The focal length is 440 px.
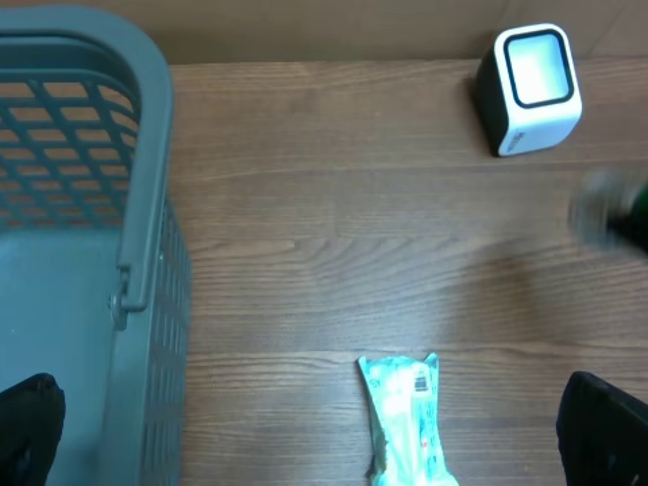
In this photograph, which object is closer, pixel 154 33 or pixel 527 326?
pixel 527 326

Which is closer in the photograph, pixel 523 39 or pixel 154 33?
pixel 523 39

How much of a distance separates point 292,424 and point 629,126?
1.804ft

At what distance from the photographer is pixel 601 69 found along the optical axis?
603mm

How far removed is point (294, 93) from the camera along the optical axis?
564mm

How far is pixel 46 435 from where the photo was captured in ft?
0.28

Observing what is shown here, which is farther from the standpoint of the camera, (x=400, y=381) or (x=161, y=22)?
(x=161, y=22)

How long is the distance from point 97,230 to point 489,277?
434 mm

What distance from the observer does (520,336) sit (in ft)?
1.56

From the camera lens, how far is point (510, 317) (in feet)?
1.58

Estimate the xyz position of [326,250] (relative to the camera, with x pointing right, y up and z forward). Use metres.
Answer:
(0.001, -0.008, 0.494)

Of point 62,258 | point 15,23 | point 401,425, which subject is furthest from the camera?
point 62,258

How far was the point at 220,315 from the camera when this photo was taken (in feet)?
1.51

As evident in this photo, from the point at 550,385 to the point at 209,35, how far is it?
56.9 cm

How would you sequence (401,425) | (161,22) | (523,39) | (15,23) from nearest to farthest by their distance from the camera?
(15,23) → (401,425) → (523,39) → (161,22)

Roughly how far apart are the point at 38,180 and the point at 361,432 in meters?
0.38

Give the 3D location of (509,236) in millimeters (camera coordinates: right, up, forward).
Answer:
(211, 7, 513)

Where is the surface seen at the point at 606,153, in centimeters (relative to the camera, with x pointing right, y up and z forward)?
(34.8, 11.1, 55.9)

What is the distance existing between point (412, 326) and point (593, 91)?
0.40 meters

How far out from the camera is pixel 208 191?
510mm

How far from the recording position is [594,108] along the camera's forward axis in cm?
58.1

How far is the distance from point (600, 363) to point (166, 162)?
0.48m

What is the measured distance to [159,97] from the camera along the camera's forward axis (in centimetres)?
21.5
